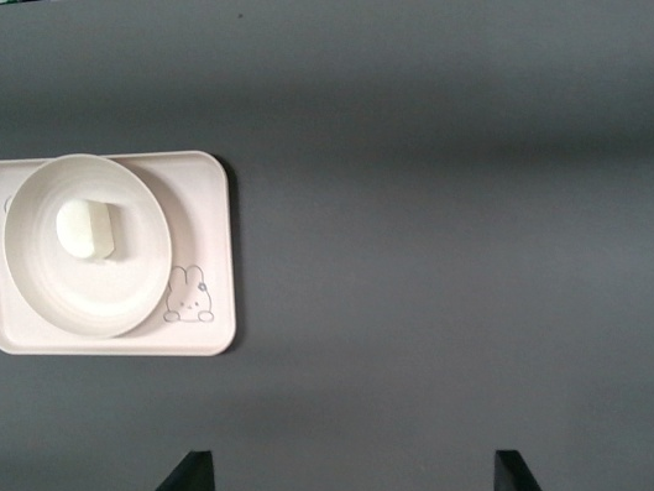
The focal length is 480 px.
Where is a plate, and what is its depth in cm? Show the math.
Pixel: (89, 297)
Opposite edges: (87, 155), (87, 335)
Size in the image = 335 − 155 = 180 px
True size ≈ 20.0 cm
Distance from the camera = focal length × true size ÷ size in the image = 480 × 20.0 ÷ 180 = 53.3 cm
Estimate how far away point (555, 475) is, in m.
0.515
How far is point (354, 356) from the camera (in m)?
0.524
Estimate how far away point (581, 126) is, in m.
0.468
